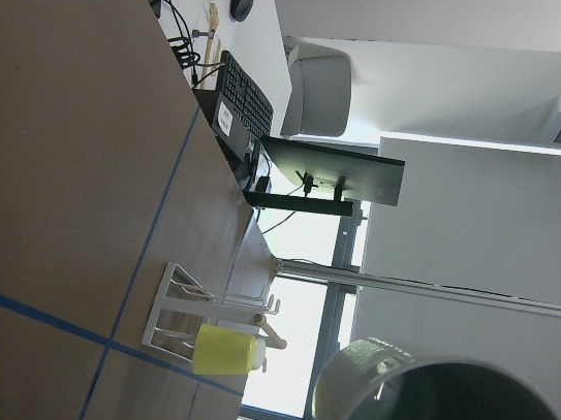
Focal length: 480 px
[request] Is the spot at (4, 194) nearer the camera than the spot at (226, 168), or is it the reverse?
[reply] The spot at (4, 194).
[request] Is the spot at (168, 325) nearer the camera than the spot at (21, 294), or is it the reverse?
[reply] The spot at (21, 294).
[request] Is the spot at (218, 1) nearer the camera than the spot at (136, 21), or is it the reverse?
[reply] The spot at (136, 21).
